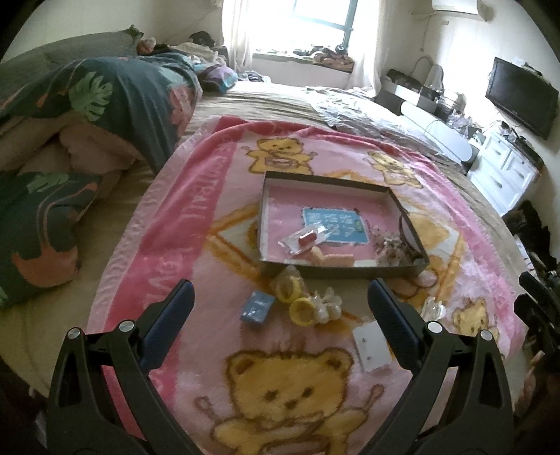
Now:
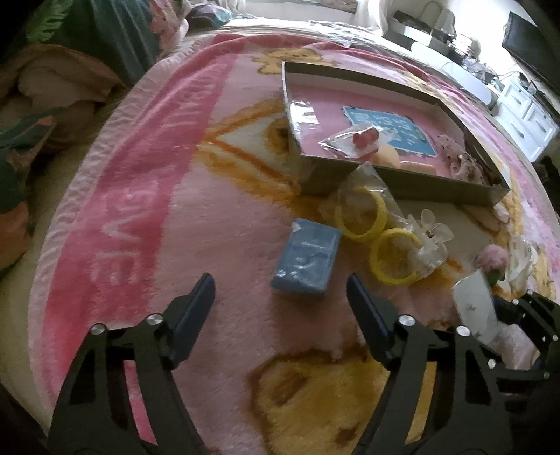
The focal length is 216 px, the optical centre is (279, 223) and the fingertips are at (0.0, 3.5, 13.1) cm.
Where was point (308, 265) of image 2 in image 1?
[256, 311]
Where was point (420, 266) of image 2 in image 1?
[318, 318]
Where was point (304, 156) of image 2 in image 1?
[260, 260]
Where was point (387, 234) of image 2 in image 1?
[298, 300]
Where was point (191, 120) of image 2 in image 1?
[201, 214]
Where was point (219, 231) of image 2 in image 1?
[218, 291]
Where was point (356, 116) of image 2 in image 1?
[310, 216]
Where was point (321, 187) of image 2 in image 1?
[271, 272]
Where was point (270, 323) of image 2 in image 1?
[238, 336]
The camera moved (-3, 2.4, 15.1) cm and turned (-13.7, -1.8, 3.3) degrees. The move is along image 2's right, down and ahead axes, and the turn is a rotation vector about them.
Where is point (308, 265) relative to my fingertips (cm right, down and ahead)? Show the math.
Match in image 1: (256, 311)
Lens distortion: small
Corrected for the turn = (256, 311) rotated by (13.7, 1.8, -3.3) degrees = (267, 256)
Parallax in x = 267 - 308 = -41 px
Pixels from centre = 267 - 279 = -12 px
Depth = (focal length * move right - pixels from centre * move ahead) / parallax = (216 * (-3) - (-12) * 15.1) / (-41) = (-648 - (-181.2)) / (-41) = -466.8 / (-41) = 11.4 cm
Right of the camera = (x - centre x) * depth / focal length = (308 - 279) * 11.4 / 216 = 1.5 cm
Down from the camera = (y - centre y) * depth / focal length = (265 - 223) * 11.4 / 216 = 2.2 cm
Offset = (right, down, depth) - fingertips = (1.5, 2.2, 11.4) - (0.0, 3.5, 13.1) = (1.5, -1.3, -1.7) cm
Between the fingers? maybe
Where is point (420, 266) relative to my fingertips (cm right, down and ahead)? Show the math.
Match in image 1: (318, 318)
Lens distortion: too large to triangulate
Depth ~ 11.3 cm
Right of the camera ~ 8.9 cm
Down from the camera ~ 2.7 cm
Offset = (right, down, depth) - fingertips = (8.9, 2.7, 11.3) - (0.0, 3.5, 13.1) = (8.9, -0.8, -1.8) cm
Between the fingers? no
